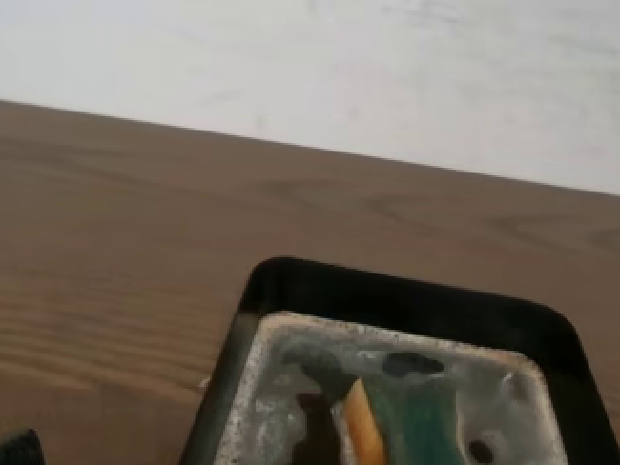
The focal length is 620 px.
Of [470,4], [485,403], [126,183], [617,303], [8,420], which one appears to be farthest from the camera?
[470,4]

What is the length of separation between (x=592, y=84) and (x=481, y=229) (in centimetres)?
18.4

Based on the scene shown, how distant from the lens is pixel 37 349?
1.090 ft

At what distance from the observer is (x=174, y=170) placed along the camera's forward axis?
1.743 ft

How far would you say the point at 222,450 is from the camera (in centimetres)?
28.4

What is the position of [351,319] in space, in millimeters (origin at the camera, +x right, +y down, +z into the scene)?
(26, 52, 373)

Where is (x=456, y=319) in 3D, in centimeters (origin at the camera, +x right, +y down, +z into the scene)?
(8.8, 5.2, 36.4)

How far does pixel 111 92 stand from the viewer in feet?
1.959

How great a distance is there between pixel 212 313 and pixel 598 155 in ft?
1.395

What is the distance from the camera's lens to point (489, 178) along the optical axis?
0.611 m

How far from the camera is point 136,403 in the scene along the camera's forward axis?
0.310 metres

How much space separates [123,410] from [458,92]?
0.416 meters

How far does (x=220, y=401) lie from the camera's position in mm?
300

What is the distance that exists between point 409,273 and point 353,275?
97mm

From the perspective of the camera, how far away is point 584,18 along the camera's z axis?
534mm

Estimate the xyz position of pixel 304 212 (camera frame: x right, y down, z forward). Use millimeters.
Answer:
(-4, -16, 499)

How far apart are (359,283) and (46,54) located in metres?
0.400

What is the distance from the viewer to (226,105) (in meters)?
0.596

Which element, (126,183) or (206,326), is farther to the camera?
(126,183)

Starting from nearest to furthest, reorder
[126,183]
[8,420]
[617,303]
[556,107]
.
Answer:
[8,420], [617,303], [126,183], [556,107]

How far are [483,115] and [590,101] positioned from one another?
10.0 centimetres

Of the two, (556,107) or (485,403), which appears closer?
(485,403)

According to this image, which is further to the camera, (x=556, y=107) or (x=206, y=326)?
(x=556, y=107)
